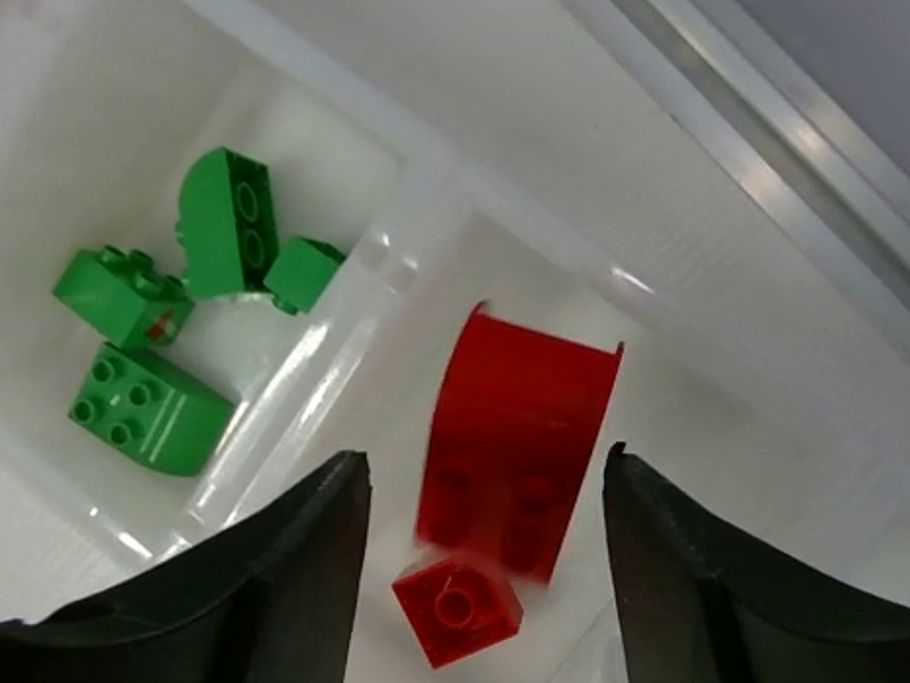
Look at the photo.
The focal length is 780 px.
Query: If we cropped this photo down to only its left half, would the green brick at x=148, y=409 still be in it?
A. yes
B. no
Result: A.
Query: To stretch a string straight from the camera to one object, which needs the longer string, the large red lego at x=522, y=399 or the green brick at x=148, y=409?
A. the large red lego
B. the green brick
Result: B.
Query: To shift the view from the large red lego at x=522, y=399 toward the green brick at x=148, y=409, should the camera pan left or right?
A. right
B. left
Result: B.
Query: Making a collage where they overlap and the real depth order is kept, which of the green brick at x=148, y=409 or the large red lego at x=522, y=399 goes behind?
A. the large red lego
B. the green brick
Result: B.
Query: Suppose the picture is drawn on a screen starting at its bottom row. Which shows up first, the large red lego at x=522, y=399 or the small red lego at x=461, y=605?
A. the small red lego
B. the large red lego
Result: A.
